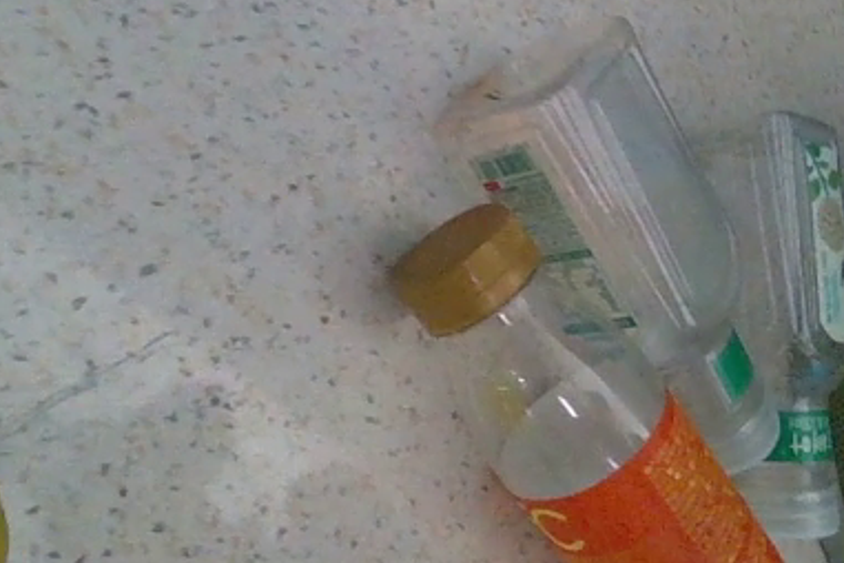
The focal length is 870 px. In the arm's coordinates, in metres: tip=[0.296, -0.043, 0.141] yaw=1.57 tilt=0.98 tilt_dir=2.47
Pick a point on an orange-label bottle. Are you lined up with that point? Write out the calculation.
Orange-label bottle: pixel (661, 539)
Spot straight below the gripper: (21, 451)
Offset right in the picture ≈ 0.158 m
Offset up in the picture ≈ -0.026 m
Picture right, in the arm's axes = (cos(yaw), sin(yaw)) = (cos(1.57), sin(1.57)) = (0.001, 1.000)
Picture up, in the arm's axes = (-sin(yaw), cos(yaw)) = (-1.000, 0.001)
Move = offset right · picture right + offset up · picture up = 0.158 · (0.001, 1.000) + (-0.026) · (-1.000, 0.001) = (0.026, 0.158) m
Goal = tip + move = (0.296, -0.043) + (0.026, 0.158) = (0.322, 0.115) m
Distance to move = √(0.026² + 0.158²) = 0.160 m
Lined up (within 0.02 m)? 0.160 ≥ 0.02, so no
